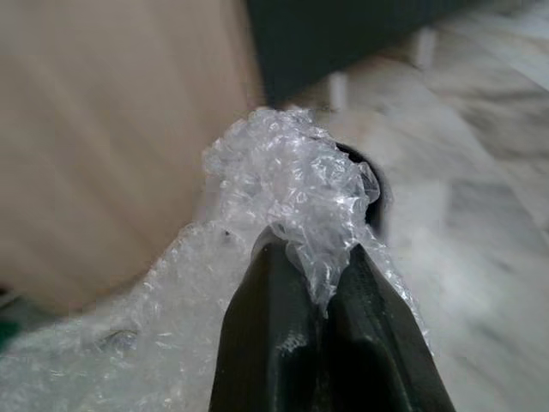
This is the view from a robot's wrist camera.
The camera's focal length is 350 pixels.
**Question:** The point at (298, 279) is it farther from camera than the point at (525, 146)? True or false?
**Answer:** false

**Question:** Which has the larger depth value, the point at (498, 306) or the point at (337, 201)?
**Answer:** Looks like the point at (498, 306).

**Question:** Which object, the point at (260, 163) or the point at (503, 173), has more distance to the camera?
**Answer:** The point at (503, 173), I'd say.

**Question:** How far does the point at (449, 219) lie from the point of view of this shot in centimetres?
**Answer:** I'd say 88.1 cm.

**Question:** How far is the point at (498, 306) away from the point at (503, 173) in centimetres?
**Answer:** roughly 37.8 cm

